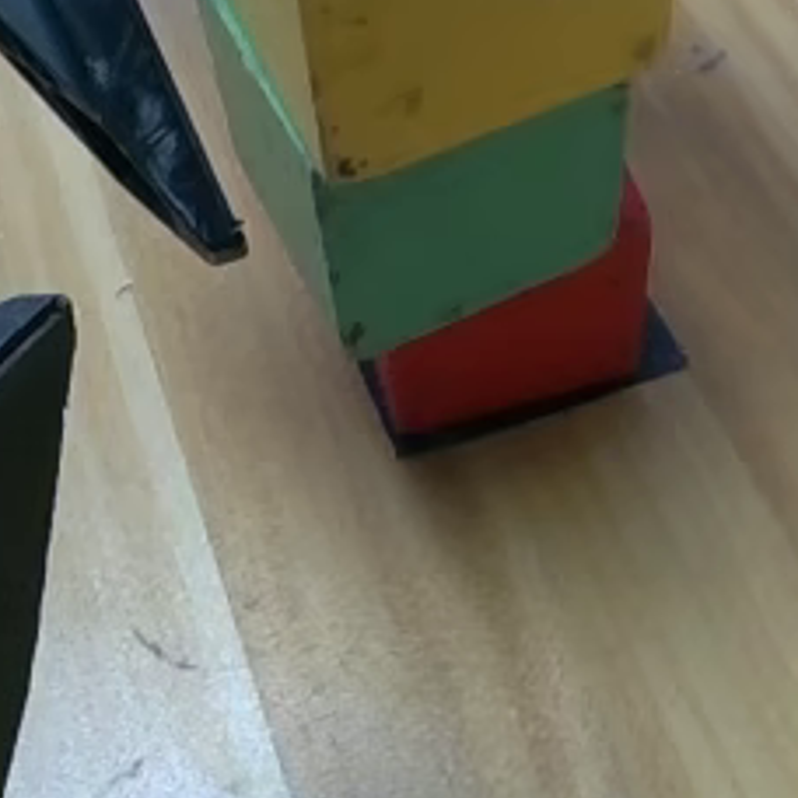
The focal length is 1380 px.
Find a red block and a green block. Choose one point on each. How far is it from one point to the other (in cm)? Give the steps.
Red block: pixel (561, 337), depth ≈ 20.8 cm
Green block: pixel (414, 250), depth ≈ 17.2 cm
Difference in the image plane ≈ 2.7 cm
Depth difference = 20.8 - 17.2 = 3.6 cm
Straight-line distance = sqrt(difference in the image plane^2 + depth difference^2) = sqrt(2.7^2 + 3.6^2) = 4.5 cm
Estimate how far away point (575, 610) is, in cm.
19.8
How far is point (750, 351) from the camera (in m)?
0.22
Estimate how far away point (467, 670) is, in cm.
19.3
